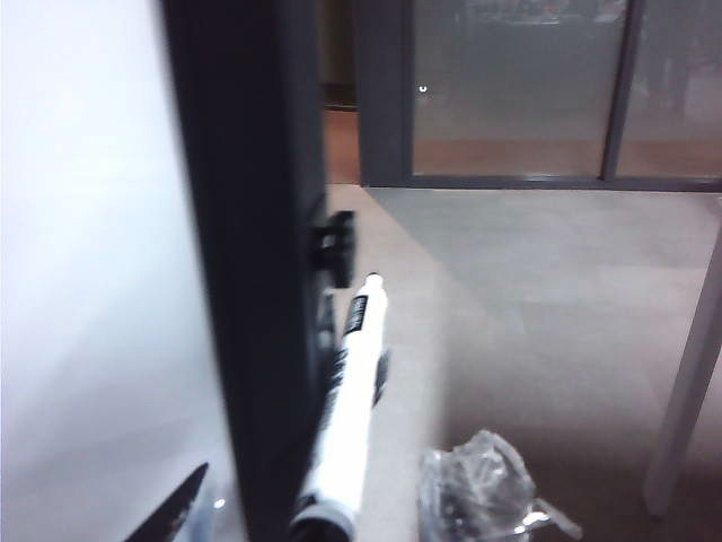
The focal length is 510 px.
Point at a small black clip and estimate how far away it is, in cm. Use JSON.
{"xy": [334, 243], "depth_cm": 14.5}
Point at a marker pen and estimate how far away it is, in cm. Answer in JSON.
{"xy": [353, 396], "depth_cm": 16.1}
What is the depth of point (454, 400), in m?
1.396
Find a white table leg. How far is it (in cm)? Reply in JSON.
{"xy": [681, 407], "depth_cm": 96.6}
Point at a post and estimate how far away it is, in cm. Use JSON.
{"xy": [254, 282], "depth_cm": 14.6}
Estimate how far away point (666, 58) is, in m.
2.465
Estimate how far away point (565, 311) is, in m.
1.776
